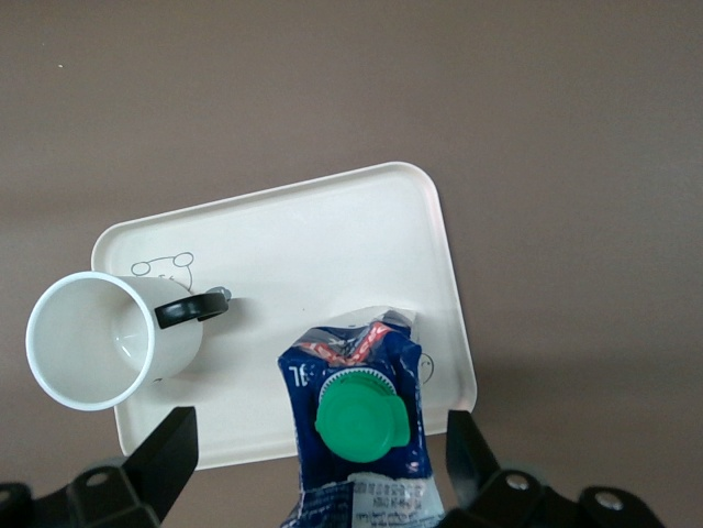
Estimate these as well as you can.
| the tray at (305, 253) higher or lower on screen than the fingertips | higher |
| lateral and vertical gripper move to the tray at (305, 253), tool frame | left 29 millimeters, then up 46 millimeters |
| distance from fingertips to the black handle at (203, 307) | 181 millimeters |
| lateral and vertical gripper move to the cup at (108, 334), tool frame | left 204 millimeters, then down 25 millimeters |
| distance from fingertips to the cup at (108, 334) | 293 millimeters |
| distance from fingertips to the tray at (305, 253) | 215 millimeters |
